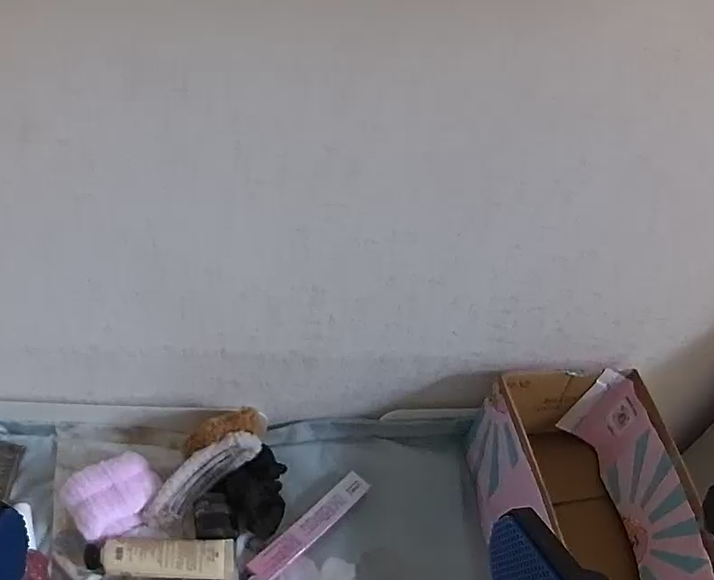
### Locate a beige tube and estimate the distance from the camera (mm). If something is missing from the image, reply "can't see it".
x=168, y=558, 372 millimeters

### Can you see a black scrunchie? (yes/no)
Yes.

### depth of the long pink box
Answer in mm. If something is missing from the image, reply "can't see it".
435

### Give me the range from the camera to the spot at pixel x=448, y=101. Answer in mm.
340

